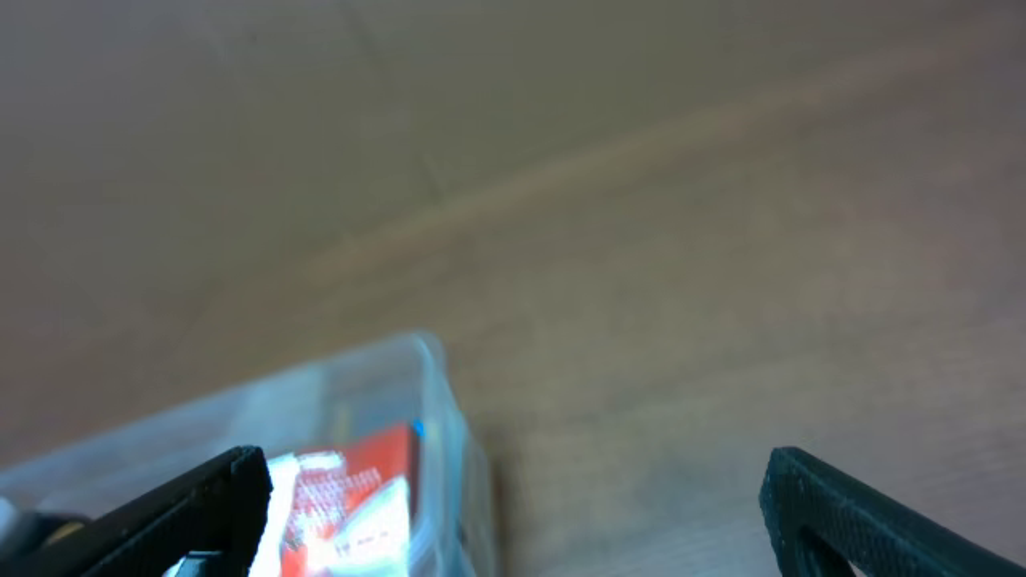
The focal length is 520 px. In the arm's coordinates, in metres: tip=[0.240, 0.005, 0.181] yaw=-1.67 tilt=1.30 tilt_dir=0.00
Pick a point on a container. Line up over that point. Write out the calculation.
Container: at (337, 399)
Going straight down, the gripper lands: below the image
Gap right in the image ≈ -0.157 m
Gap up in the image ≈ 0.147 m
Image right, in the arm's axes = (cos(yaw), sin(yaw)) = (cos(-1.67), sin(-1.67)) = (-0.099, -0.995)
Image up, in the arm's axes = (-sin(yaw), cos(yaw)) = (0.995, -0.099)
Move = gap right * image right + gap up * image up = -0.157 * (-0.099, -0.995) + 0.147 * (0.995, -0.099) = (0.162, 0.142) m
Target = tip + move = (0.240, 0.005) + (0.162, 0.142) = (0.402, 0.147) m
Distance to move = sqrt(0.162^2 + 0.142^2) = 0.215 m
Lined up to begin with (within 0.02 m)? 0.215 >= 0.02, so no
